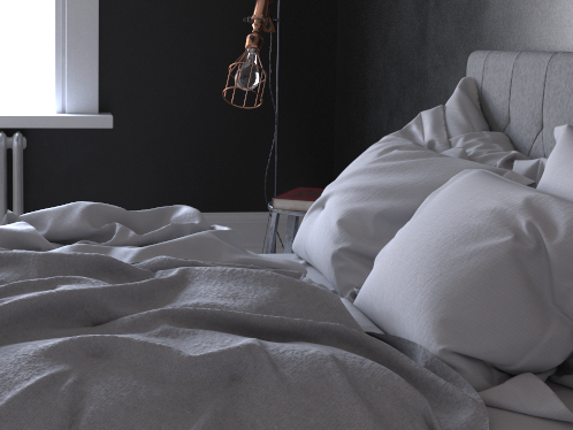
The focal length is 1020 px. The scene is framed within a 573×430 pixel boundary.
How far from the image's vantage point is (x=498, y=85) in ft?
11.1

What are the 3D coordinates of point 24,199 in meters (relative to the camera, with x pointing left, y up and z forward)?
(1.49, 0.09, 5.73)

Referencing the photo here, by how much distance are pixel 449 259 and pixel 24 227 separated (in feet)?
4.41

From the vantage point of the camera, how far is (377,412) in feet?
6.45

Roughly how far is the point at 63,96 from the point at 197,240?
3.01 m

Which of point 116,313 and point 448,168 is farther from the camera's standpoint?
point 448,168

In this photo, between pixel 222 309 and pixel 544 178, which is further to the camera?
pixel 544 178

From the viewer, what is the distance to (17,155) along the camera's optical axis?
17.4 feet

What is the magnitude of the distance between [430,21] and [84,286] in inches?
97.8

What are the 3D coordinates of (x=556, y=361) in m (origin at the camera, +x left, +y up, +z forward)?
(-0.56, -0.30, 2.20)

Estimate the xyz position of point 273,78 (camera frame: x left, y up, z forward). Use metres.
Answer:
(0.08, 0.79, 5.92)

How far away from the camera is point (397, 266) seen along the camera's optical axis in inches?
96.1

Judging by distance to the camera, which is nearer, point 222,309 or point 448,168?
point 222,309

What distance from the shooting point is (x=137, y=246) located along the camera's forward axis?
2985 mm

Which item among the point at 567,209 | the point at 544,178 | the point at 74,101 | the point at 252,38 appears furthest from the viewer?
the point at 74,101

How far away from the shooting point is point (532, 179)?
2939 mm

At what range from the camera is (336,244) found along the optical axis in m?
2.99

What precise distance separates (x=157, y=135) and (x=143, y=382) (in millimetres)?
3979

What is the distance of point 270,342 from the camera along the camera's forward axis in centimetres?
217

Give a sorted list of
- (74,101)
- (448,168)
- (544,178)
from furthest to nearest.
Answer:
1. (74,101)
2. (448,168)
3. (544,178)

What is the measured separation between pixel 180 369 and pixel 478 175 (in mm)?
1008

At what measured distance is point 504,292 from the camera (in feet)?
7.22

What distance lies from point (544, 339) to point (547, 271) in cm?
14
